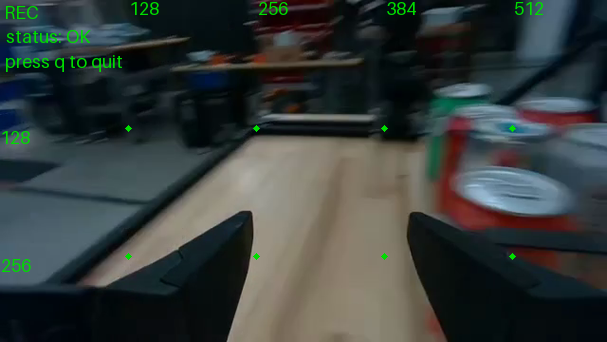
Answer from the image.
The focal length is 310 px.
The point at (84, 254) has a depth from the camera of 382 millimetres.
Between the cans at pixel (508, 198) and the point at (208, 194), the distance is 465 millimetres.
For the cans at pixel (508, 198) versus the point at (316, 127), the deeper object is the point at (316, 127).
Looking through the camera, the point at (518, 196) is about 166 millimetres away.
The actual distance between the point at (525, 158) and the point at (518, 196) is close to 71 millimetres.
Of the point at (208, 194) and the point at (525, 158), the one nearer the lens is the point at (525, 158).
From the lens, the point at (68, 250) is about 1733 millimetres away.
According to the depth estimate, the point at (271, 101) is 2349 millimetres from the camera.
